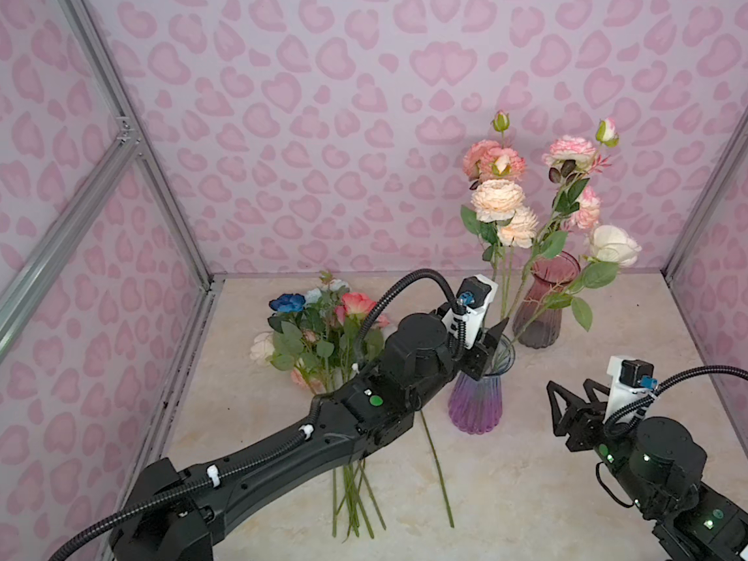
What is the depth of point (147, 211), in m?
1.032
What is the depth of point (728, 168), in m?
1.013
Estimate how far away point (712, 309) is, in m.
1.117
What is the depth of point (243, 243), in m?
1.200
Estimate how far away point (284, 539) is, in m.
0.839
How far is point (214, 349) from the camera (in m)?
1.104
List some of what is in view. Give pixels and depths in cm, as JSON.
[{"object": "red grey glass vase", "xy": [536, 324], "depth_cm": 104.0}]
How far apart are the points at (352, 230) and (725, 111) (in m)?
0.809
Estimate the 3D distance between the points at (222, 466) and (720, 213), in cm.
110.8
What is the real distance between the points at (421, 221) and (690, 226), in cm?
62.9
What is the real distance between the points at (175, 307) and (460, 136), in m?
0.758
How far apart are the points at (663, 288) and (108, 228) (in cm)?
123.4
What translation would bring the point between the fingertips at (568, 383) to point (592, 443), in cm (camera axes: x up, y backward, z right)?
-7.0, 8.2, 0.7
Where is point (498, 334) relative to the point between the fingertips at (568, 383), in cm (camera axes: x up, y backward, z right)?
7.6, 8.9, -12.1
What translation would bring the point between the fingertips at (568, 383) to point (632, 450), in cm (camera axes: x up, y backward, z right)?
-5.6, 16.8, 2.1
